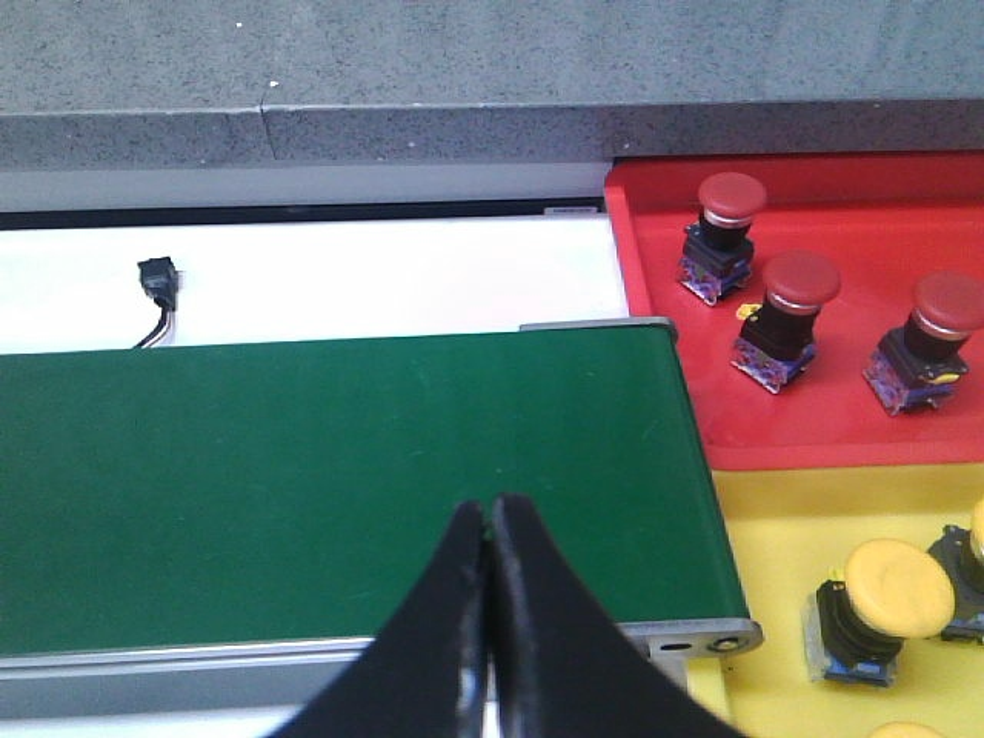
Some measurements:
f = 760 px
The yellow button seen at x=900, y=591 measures 0.037 m across.
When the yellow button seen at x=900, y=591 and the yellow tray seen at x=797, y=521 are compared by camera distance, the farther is the yellow tray.
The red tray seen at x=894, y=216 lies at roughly 0.526 m from the camera.
